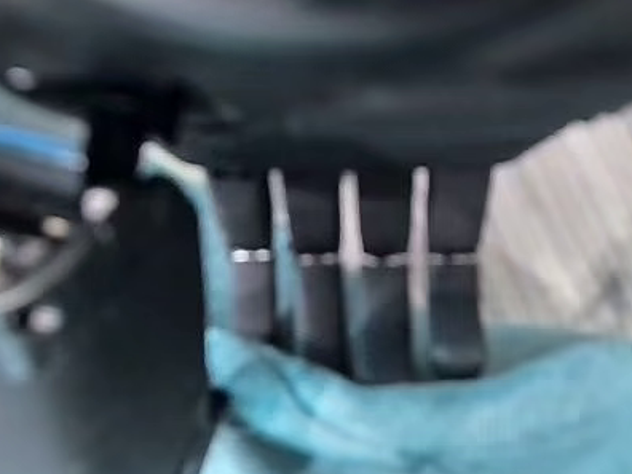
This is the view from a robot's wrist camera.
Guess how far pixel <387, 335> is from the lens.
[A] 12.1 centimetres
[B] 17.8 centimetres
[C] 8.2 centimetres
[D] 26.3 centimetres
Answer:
[A] 12.1 centimetres
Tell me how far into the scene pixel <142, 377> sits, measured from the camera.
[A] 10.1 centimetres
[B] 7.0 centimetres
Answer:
[B] 7.0 centimetres
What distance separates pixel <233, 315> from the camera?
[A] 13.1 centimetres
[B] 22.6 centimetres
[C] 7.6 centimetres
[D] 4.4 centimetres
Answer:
[A] 13.1 centimetres
